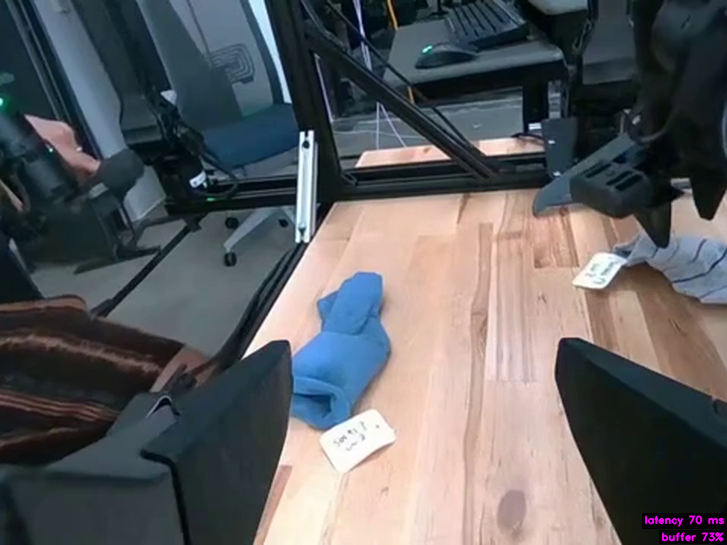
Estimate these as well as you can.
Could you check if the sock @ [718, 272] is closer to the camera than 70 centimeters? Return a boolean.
True

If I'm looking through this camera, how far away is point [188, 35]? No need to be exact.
217 centimeters.

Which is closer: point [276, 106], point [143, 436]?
Point [143, 436].

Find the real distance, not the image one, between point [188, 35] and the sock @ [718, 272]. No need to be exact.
232 centimeters.

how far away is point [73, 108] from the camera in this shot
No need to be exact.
237 centimeters.

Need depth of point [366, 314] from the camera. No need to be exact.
45 centimeters.

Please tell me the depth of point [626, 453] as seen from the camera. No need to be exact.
8 centimeters.

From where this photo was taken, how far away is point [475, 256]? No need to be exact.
52 centimeters.

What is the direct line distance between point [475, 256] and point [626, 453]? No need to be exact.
45 centimeters.

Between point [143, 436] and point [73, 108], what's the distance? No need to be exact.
279 centimeters.

